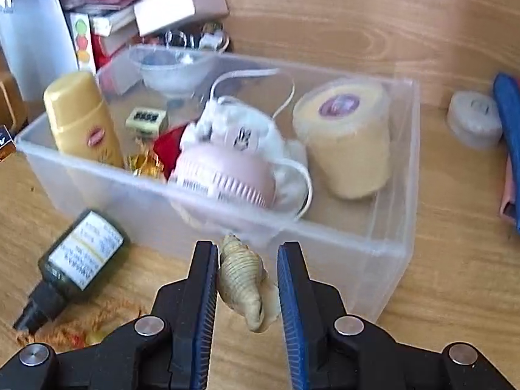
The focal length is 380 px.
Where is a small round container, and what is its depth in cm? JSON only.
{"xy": [342, 118], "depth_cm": 23.2}
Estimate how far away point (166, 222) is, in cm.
21.1
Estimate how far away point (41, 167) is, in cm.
23.5
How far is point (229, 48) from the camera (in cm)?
42.5
